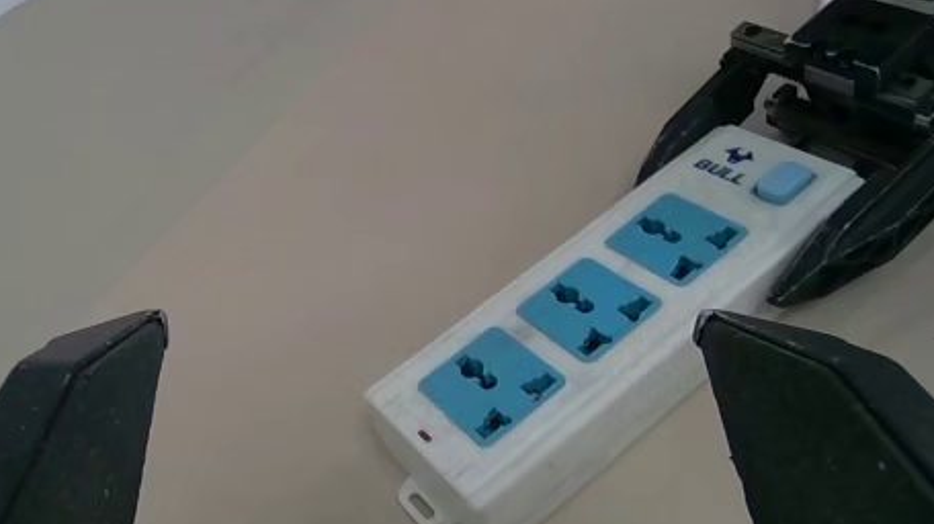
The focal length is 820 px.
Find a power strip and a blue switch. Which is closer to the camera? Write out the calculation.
Power strip: at (513, 410), depth ≈ 23.5 cm
Blue switch: at (787, 179), depth ≈ 26.2 cm
Comparison: 23.5 < 26.2
Answer: power strip
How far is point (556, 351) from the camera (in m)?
0.25
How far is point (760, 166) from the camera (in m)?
0.28
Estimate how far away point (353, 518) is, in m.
0.26
